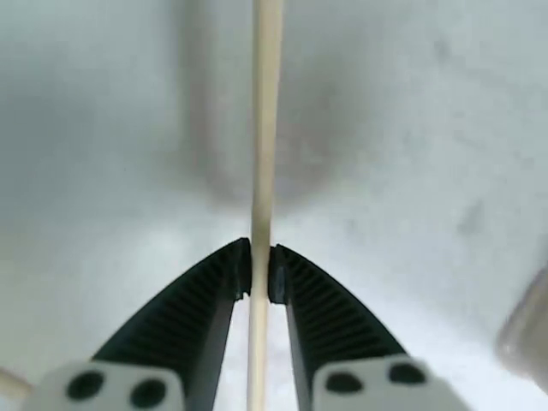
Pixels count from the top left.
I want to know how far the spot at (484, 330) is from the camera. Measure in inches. 6.8 in
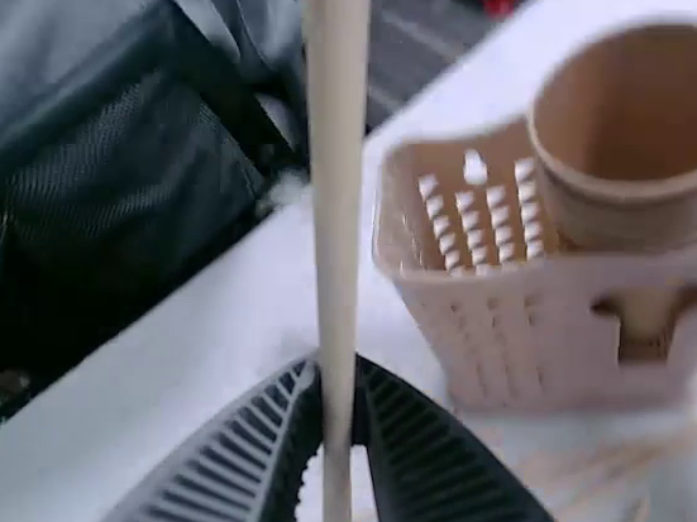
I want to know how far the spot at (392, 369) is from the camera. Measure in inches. 15.2 in
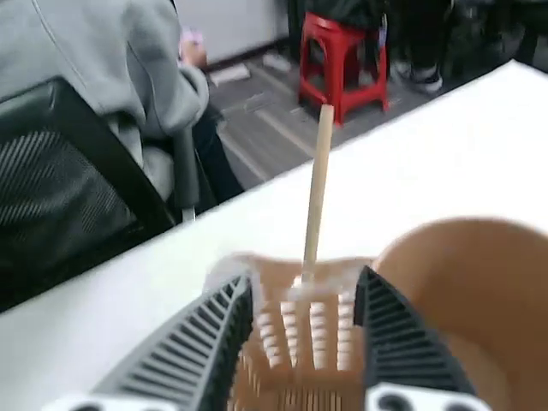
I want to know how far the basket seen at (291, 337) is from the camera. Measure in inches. 9.6 in
